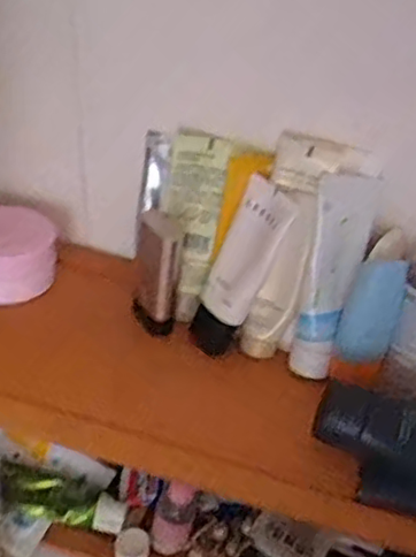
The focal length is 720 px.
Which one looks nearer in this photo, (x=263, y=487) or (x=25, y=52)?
(x=263, y=487)

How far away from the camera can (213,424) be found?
1.651 feet

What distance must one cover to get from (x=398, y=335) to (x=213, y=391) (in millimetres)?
138

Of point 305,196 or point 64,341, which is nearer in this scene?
point 305,196

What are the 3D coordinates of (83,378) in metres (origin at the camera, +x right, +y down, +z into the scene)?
(-0.091, 0.073, 0.531)

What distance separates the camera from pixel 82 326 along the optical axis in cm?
57.1

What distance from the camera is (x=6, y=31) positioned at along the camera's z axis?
1.743ft

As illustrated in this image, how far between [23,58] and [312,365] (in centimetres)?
31.4

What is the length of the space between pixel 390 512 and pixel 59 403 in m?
0.238

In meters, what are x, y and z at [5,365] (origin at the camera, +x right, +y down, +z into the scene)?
(-0.150, 0.064, 0.541)

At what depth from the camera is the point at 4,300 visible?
1.820 feet

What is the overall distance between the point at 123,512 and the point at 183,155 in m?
0.293

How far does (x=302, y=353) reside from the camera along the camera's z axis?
0.521 m

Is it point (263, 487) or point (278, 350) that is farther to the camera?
point (278, 350)

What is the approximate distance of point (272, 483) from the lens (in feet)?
1.571

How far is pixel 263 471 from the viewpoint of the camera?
19.02 inches

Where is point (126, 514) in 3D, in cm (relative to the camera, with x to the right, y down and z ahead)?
(-6.6, 19.4, 59.6)

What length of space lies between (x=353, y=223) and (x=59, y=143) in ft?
0.811

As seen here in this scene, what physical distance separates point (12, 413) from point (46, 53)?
0.859 ft

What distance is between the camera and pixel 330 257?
0.505 meters

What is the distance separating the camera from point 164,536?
0.600 meters
